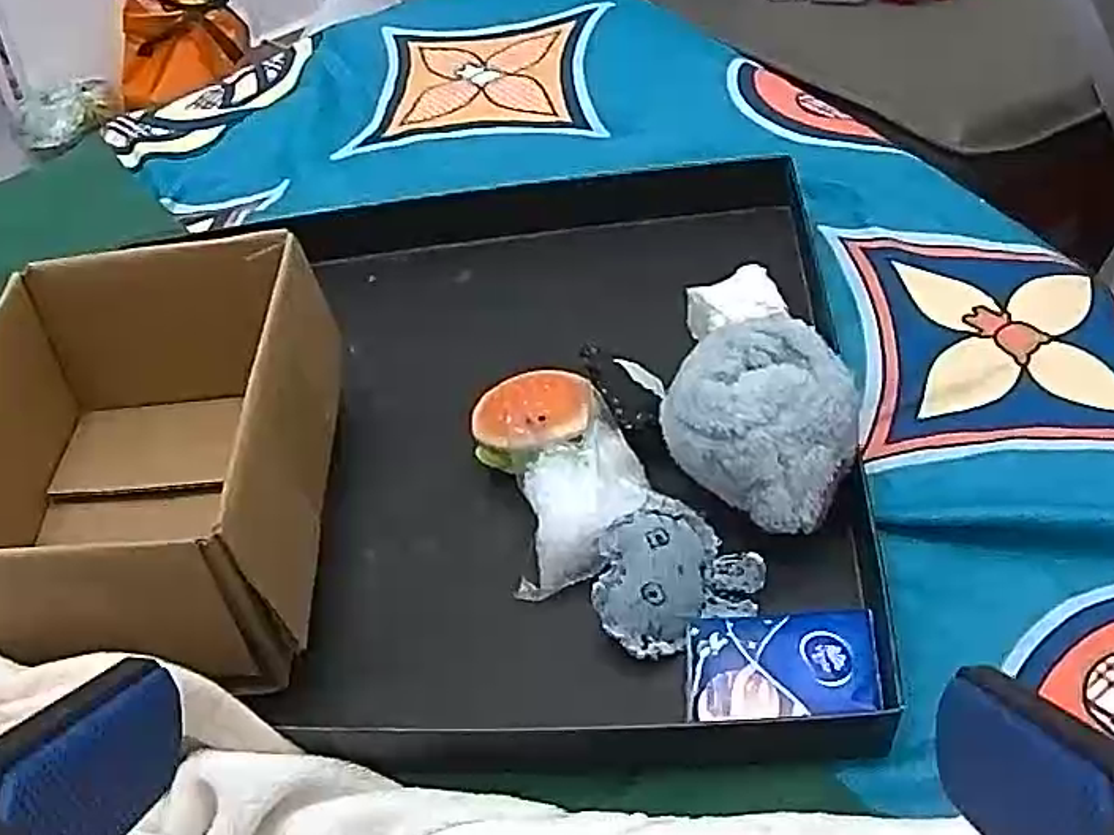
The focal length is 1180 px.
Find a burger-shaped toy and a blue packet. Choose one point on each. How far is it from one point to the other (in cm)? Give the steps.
Burger-shaped toy: pixel (531, 418), depth ≈ 52.5 cm
Blue packet: pixel (784, 666), depth ≈ 42.5 cm
Gap across the image ≈ 13.1 cm
Depth gap = 52.5 − 42.5 = 10.0 cm
Total distance = √(gap across the image² + depth gap²) = √(13.1² + 10.0²) = 16.5 cm
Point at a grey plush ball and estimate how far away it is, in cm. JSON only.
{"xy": [760, 418], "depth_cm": 46.4}
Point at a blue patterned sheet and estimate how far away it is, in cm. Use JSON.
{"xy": [1076, 355], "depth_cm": 54.4}
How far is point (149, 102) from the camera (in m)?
1.610
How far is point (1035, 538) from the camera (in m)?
0.477
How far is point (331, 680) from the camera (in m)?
0.473
